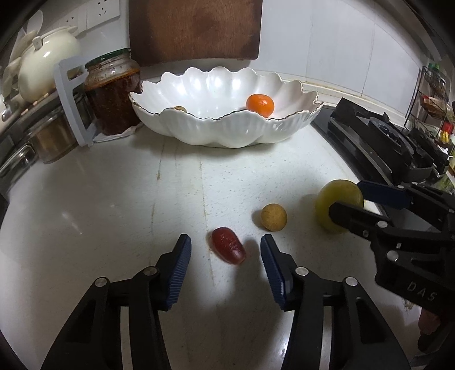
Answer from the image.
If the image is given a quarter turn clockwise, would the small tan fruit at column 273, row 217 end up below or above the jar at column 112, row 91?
below
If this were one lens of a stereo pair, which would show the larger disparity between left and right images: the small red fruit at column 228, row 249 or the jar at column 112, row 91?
the small red fruit
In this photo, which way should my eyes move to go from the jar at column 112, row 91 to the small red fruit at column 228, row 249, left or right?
right
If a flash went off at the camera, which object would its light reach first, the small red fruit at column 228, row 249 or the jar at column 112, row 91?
the small red fruit
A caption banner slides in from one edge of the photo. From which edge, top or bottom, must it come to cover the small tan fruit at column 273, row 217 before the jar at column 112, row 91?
bottom
